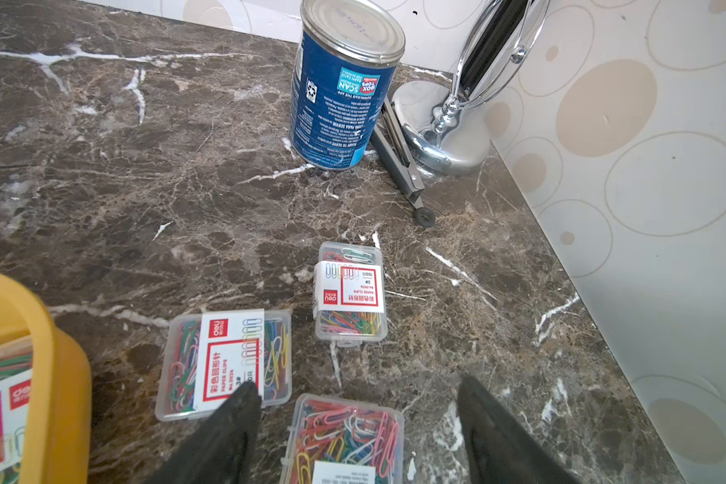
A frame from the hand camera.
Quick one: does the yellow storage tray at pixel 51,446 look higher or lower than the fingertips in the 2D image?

lower

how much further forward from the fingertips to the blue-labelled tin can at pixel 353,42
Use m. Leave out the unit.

0.172

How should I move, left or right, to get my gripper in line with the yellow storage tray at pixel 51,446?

left

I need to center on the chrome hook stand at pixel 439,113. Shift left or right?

right

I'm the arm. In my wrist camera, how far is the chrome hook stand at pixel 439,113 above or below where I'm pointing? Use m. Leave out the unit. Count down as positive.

-0.068

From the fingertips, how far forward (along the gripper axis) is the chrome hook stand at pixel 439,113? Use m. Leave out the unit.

0.323

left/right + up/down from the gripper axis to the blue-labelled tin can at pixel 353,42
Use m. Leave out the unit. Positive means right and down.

-0.006, -0.120

